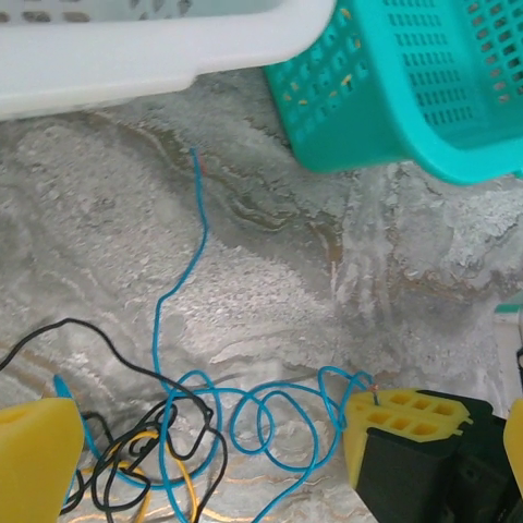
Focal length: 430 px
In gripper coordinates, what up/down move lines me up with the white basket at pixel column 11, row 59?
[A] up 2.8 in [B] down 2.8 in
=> [A]
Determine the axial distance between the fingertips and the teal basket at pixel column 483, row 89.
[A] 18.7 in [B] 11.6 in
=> [B]
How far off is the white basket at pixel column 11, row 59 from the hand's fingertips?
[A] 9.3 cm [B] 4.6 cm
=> [A]
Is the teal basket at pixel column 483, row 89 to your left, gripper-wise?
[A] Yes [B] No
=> [B]
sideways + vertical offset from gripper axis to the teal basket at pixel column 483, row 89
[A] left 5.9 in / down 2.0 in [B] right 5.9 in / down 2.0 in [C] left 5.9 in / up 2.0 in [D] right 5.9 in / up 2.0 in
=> [D]
